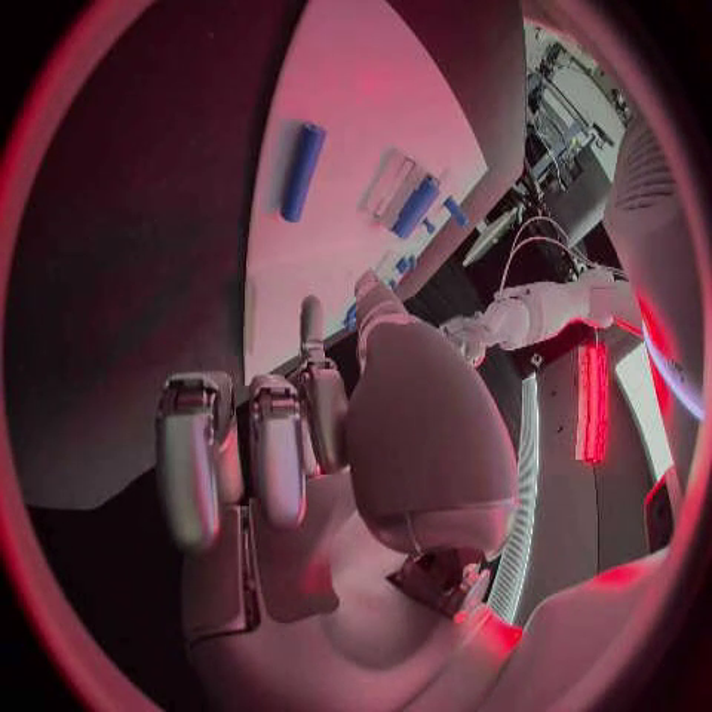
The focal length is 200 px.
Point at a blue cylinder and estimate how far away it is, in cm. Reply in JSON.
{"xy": [422, 199], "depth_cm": 16.8}
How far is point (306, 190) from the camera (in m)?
0.10
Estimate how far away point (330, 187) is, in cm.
13.2
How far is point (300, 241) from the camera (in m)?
0.16
